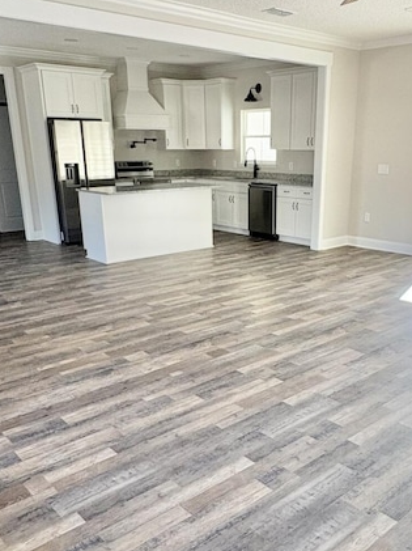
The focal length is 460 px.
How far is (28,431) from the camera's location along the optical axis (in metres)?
2.68

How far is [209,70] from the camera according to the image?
830 cm

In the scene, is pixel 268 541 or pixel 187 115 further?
pixel 187 115

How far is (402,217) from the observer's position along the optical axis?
632 centimetres

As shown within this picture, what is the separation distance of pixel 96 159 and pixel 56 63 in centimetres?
149

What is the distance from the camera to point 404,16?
4.81 meters

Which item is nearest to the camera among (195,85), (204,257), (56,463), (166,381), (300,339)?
(56,463)

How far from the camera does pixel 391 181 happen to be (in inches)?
250

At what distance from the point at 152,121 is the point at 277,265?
11.6ft

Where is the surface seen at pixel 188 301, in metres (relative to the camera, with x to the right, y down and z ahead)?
(-0.15, 0.25, 4.67)

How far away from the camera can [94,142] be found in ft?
24.1

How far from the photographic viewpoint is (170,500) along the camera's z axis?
83.0 inches

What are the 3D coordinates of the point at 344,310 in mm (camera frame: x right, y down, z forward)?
(1310, 322, 4271)

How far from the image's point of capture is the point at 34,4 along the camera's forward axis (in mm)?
3918

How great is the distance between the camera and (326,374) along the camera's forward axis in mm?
3115

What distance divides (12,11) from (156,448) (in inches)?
141

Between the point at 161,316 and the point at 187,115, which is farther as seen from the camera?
the point at 187,115

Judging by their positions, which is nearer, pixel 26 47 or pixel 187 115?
pixel 26 47

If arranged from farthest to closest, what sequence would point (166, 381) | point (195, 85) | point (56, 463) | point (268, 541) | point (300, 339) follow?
1. point (195, 85)
2. point (300, 339)
3. point (166, 381)
4. point (56, 463)
5. point (268, 541)

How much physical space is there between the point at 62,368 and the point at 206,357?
1011 millimetres

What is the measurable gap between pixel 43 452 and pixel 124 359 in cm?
106

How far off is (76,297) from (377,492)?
3.58 meters

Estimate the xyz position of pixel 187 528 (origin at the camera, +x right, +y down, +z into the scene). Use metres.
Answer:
(-0.07, 1.03, 1.95)
